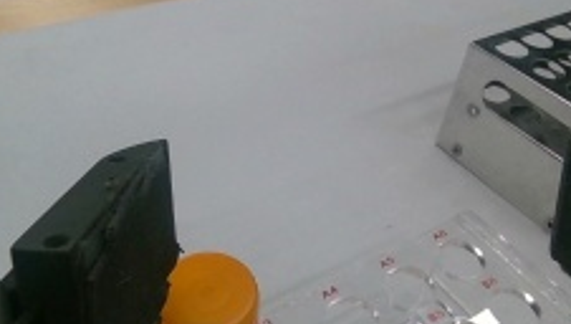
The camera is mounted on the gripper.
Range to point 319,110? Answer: 36.2cm.
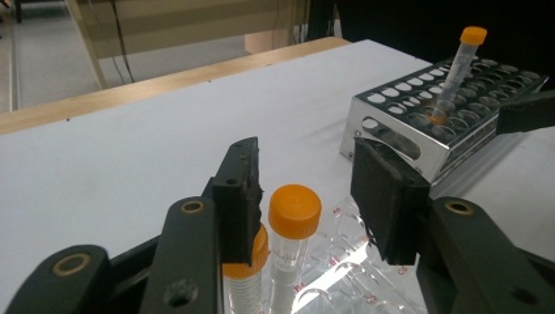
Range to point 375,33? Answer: 135.0cm.
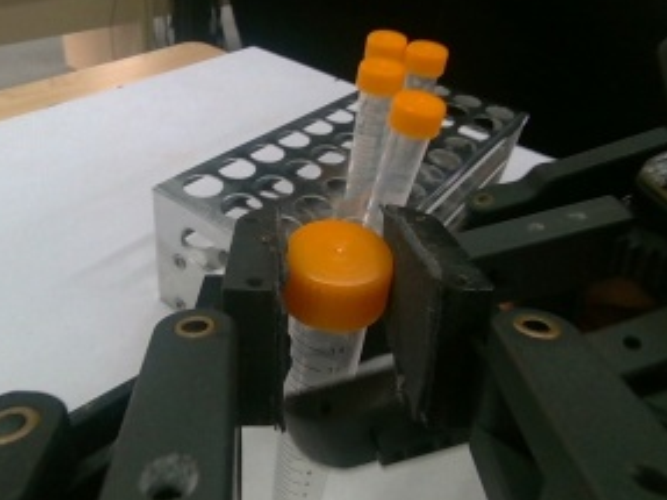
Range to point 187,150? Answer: 39.0cm.
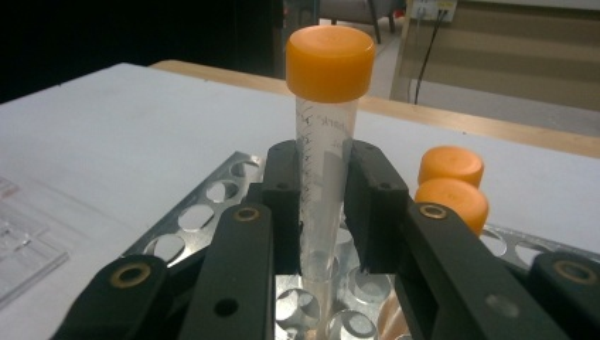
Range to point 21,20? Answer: 68.3cm.
